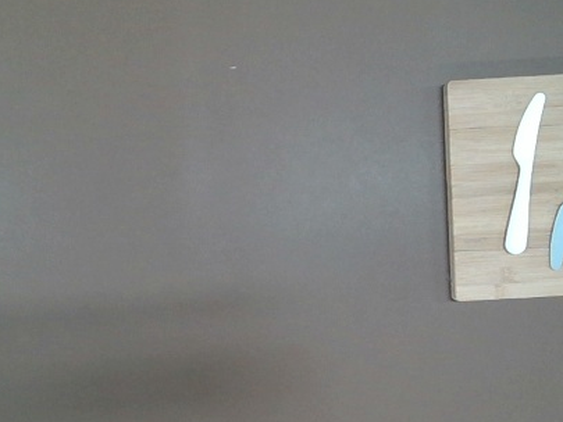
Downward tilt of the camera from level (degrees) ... 88 degrees
